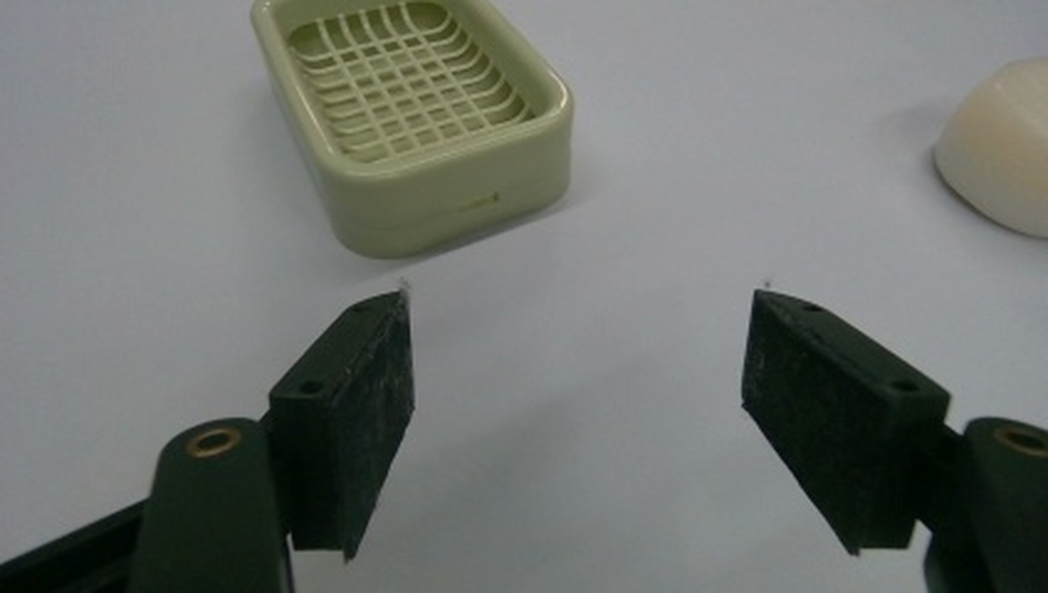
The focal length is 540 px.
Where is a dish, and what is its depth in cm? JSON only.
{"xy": [414, 112], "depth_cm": 18.9}
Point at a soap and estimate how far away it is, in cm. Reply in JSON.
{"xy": [1002, 149], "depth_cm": 17.8}
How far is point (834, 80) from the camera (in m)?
0.242
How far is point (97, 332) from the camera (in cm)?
15.2
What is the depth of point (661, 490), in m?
0.132
